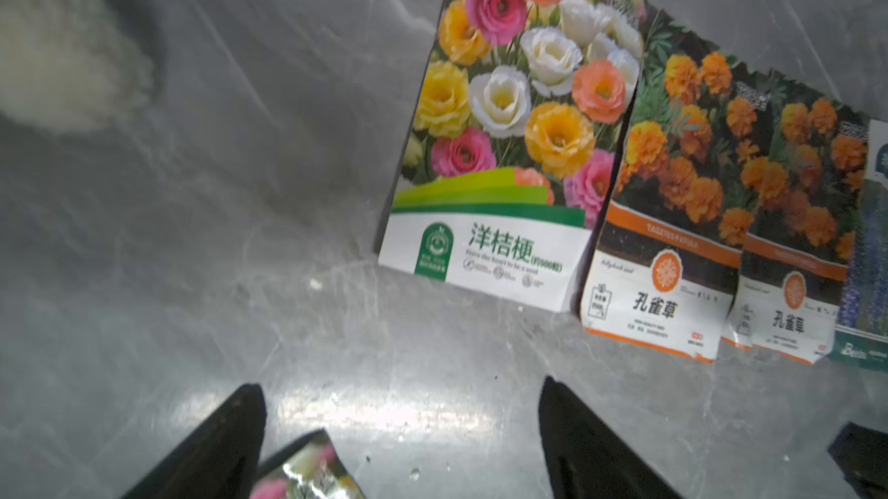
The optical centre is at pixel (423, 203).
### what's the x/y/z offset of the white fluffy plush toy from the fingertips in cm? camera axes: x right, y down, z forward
(-11.4, -9.6, 0.8)

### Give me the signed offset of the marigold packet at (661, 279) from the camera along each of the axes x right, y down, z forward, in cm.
(15.5, 4.0, 20.6)

